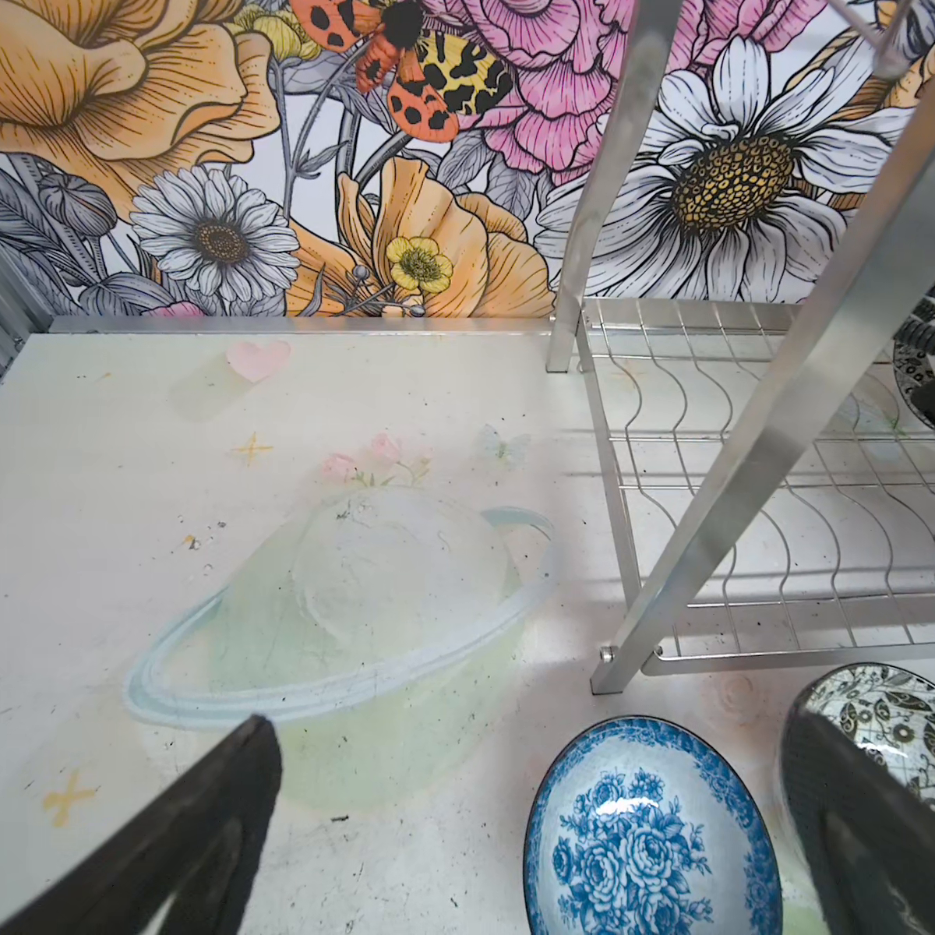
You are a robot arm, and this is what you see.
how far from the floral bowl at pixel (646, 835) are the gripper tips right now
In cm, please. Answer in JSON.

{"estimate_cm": 24.6}

